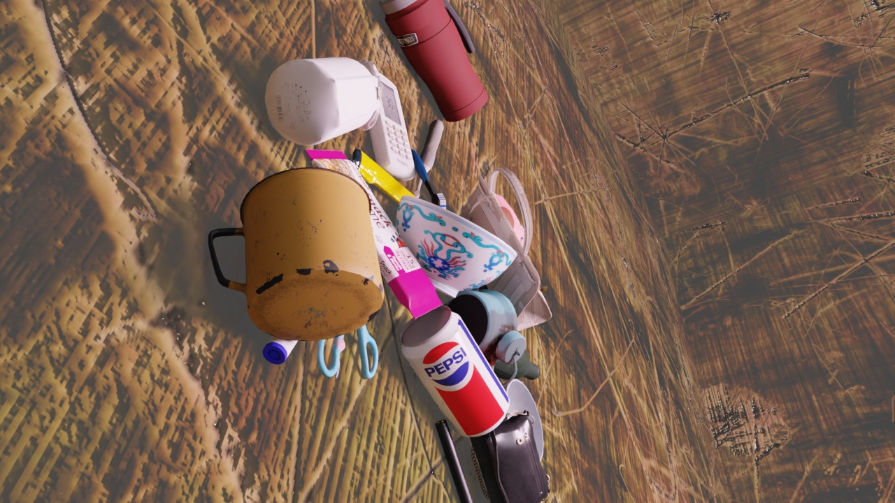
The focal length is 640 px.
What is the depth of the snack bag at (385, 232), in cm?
64.3
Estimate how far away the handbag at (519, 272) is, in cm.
78.2
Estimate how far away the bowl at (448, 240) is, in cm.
71.3
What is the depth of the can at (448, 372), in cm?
67.4
